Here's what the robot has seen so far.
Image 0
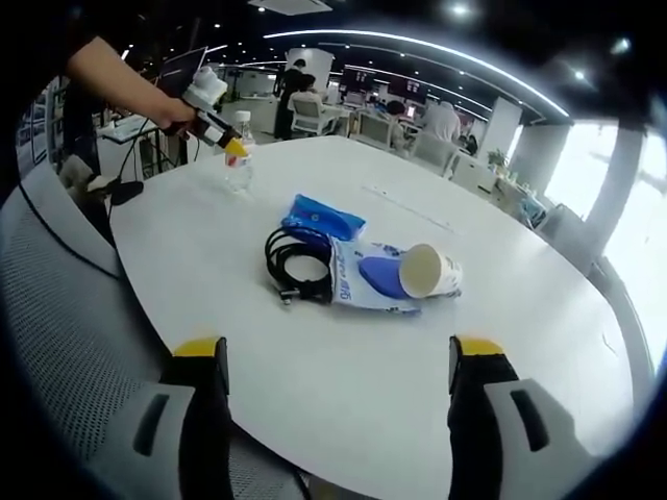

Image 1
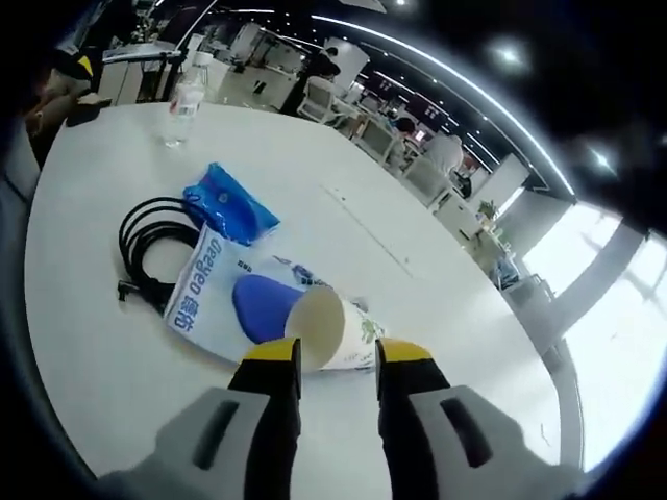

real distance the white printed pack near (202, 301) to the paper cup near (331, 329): 109 millimeters
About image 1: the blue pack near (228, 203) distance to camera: 252 millimeters
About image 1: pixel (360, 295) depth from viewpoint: 308 millimeters
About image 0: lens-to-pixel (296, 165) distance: 639 millimeters
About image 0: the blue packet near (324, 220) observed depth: 382 millimeters
